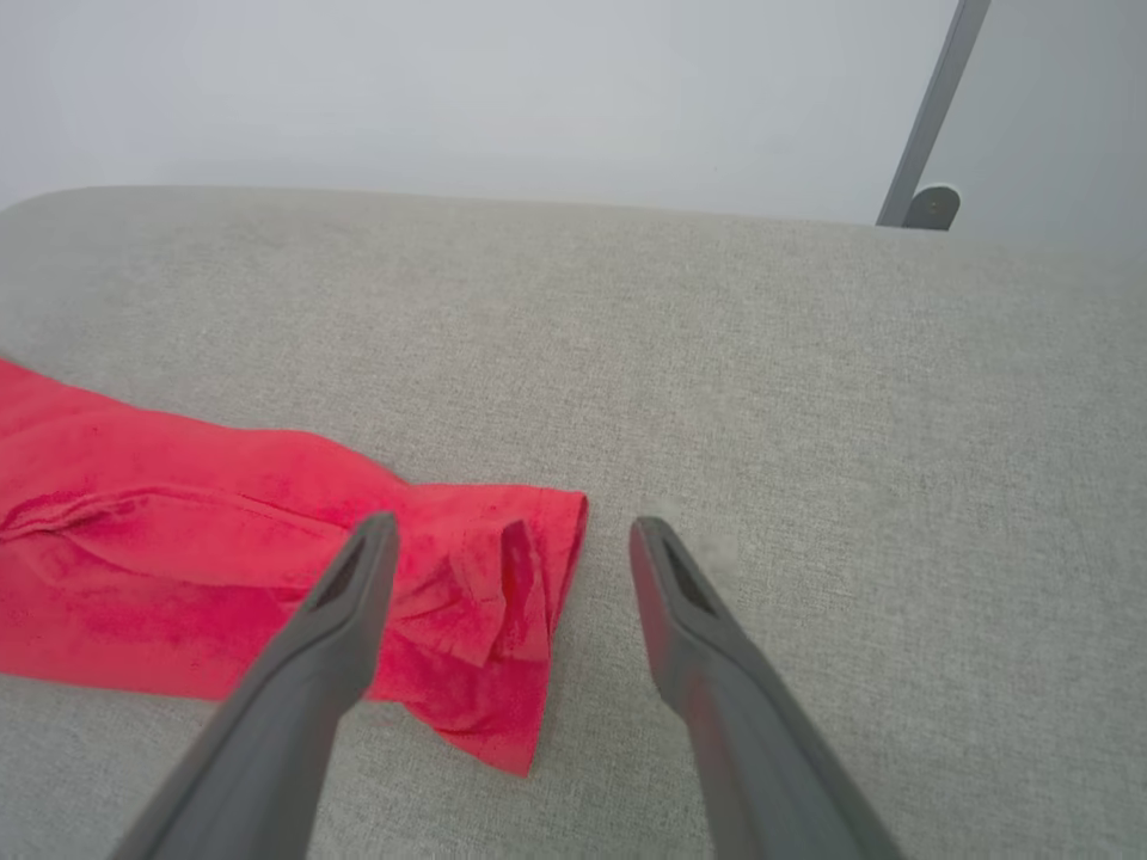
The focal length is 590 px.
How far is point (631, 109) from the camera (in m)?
0.540
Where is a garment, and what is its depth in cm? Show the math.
Position in the image: (32, 529)
Opposite edges: (131, 689), (181, 417)
Apparent size = sqrt((181 - 131)^2 + (689 - 417)^2) = 277 px
True size ≈ 12.1 cm
Depth = focal length * true size / apparent size = 590 * 12.1 / 277 = 25.8 cm
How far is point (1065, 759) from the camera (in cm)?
18.5
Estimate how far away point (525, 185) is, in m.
0.631
